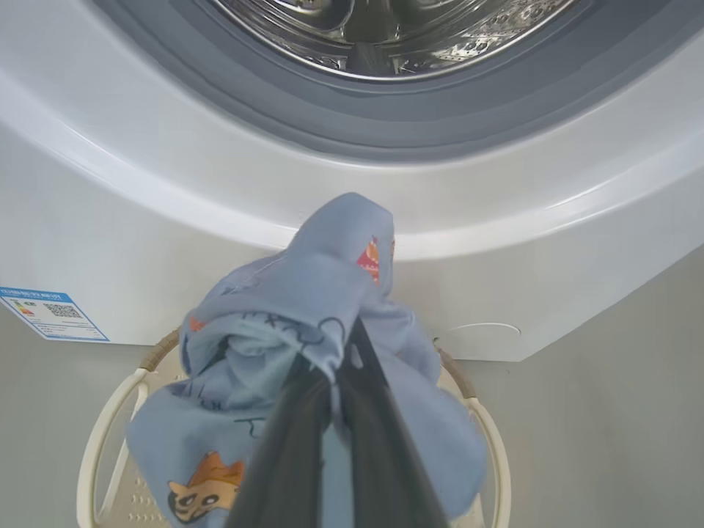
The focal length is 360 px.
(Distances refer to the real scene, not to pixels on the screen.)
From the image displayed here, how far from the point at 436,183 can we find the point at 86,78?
0.20 meters

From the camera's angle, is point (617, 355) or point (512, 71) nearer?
point (512, 71)

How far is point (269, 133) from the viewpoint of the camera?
0.20 meters

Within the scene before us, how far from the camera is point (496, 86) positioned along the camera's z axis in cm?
19.7

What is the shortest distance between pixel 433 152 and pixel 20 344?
1.568 ft

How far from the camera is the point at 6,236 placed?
0.757 ft

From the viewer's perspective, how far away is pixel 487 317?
377 millimetres

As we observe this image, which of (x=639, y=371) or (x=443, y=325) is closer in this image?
(x=443, y=325)

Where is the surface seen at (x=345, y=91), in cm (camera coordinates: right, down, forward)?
(-0.4, -10.0, 20.6)

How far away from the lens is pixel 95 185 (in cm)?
19.7

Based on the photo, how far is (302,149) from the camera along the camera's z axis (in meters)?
0.21

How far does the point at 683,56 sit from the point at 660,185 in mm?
78

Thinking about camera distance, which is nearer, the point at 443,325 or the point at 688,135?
the point at 688,135

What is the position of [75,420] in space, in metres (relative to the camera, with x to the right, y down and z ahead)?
(-0.282, 0.160, 0.358)

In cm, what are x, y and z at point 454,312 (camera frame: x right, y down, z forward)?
(10.2, 4.8, 36.3)

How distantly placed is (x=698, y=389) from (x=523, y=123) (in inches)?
22.85

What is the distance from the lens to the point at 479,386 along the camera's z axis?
0.46 m

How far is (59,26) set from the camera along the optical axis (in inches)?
5.58

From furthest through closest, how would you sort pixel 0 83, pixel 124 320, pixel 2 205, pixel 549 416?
pixel 549 416 → pixel 124 320 → pixel 2 205 → pixel 0 83

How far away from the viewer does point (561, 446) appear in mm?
438

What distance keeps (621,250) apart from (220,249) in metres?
0.31

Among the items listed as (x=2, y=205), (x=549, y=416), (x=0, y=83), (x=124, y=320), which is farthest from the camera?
(x=549, y=416)

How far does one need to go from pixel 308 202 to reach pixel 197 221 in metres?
0.07
